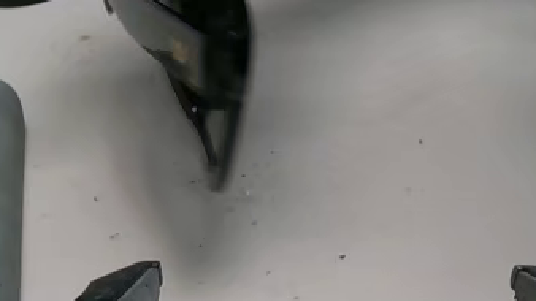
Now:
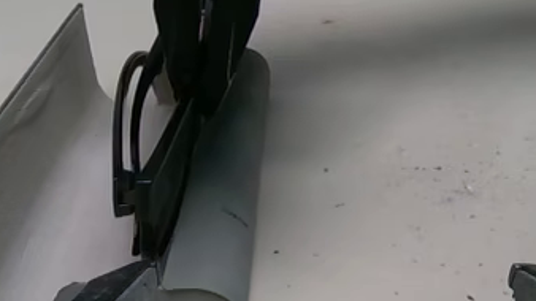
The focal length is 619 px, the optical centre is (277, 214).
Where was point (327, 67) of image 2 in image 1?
[87, 86]
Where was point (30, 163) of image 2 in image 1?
out of view
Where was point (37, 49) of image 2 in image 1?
out of view
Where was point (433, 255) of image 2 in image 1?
[217, 273]
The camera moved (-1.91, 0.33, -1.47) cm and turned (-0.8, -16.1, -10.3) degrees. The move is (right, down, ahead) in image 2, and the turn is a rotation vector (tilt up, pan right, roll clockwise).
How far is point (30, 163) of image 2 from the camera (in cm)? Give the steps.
In image 1: out of view, so can't triangulate
Depth by eye ≈ 22.4 cm
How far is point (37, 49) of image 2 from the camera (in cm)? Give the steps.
In image 1: out of view, so can't triangulate
Depth by eye ≈ 37.8 cm
